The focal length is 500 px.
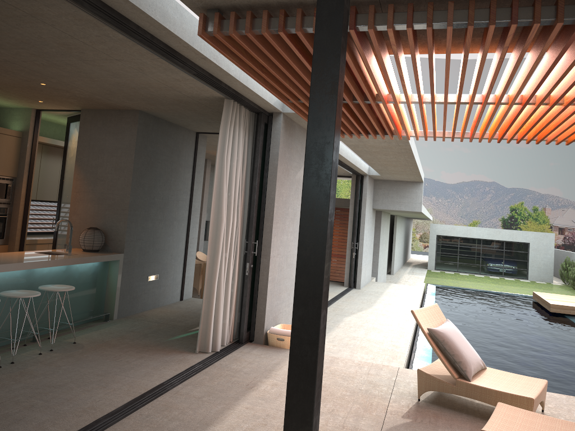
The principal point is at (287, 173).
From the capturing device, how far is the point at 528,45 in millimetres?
2963

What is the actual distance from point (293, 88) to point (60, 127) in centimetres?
641

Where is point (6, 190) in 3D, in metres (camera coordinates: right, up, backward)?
(-4.23, -0.25, -7.47)

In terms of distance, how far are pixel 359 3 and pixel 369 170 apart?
37.7 feet

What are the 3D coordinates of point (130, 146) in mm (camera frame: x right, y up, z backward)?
(-2243, 388, -7093)

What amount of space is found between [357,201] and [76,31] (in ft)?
36.2

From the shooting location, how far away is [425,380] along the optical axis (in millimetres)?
4669

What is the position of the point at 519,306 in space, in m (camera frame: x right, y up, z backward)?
(6.20, -3.56, -13.28)

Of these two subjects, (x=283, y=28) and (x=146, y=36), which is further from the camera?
(x=146, y=36)

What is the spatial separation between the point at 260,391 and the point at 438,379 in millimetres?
1658

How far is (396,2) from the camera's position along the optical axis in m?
2.97

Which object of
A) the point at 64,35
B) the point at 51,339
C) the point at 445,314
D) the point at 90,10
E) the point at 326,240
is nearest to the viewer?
the point at 326,240

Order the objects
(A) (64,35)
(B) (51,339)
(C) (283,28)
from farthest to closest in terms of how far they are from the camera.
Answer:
1. (B) (51,339)
2. (A) (64,35)
3. (C) (283,28)

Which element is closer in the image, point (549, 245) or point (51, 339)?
point (51, 339)

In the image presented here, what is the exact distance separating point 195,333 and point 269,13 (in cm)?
463

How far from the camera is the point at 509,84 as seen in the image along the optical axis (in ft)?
12.4

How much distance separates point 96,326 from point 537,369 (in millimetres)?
6248

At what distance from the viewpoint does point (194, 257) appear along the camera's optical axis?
8951mm

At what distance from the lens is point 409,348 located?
7.83 meters

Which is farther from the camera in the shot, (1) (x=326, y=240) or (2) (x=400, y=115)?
(2) (x=400, y=115)

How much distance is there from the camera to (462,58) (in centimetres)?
351

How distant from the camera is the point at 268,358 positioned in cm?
565

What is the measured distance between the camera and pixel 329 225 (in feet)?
6.92
